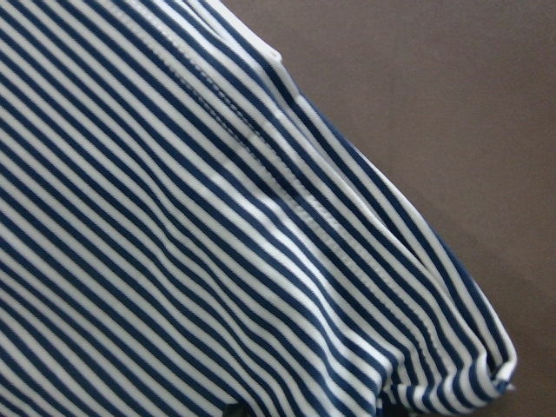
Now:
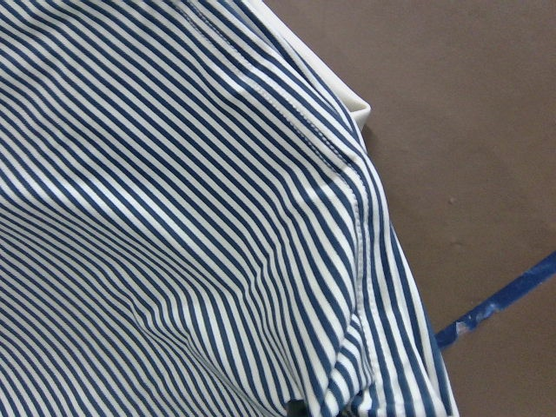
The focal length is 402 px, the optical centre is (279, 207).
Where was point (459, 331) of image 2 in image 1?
out of view
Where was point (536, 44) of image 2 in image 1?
out of view
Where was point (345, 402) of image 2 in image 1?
out of view
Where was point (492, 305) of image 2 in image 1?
out of view
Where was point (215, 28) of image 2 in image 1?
[245, 116]
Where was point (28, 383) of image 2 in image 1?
out of view
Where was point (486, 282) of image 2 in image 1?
out of view
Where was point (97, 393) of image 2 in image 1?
out of view
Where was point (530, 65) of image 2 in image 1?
out of view
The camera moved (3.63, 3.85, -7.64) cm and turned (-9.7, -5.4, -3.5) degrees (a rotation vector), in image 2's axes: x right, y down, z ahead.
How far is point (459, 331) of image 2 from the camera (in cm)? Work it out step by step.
Match in image 1: out of view, so can't triangulate
Depth ~ 22.2 cm
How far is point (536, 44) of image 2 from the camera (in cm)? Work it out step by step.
Match in image 1: out of view, so can't triangulate
Depth ~ 20.5 cm
